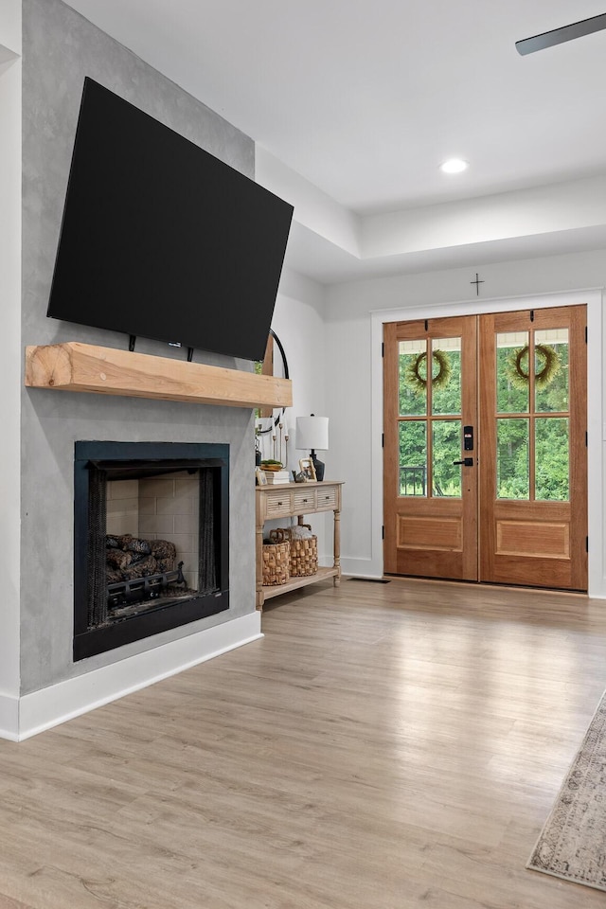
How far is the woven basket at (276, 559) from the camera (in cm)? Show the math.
Opposite edges: (275, 533), (275, 586)
True span ~ 32.5 cm
Apparent span = 586 - 533 = 53 px
Focal length ~ 720 px
Depth = focal length * true span / apparent span = 720 * 32.5 / 53 = 441.5 cm
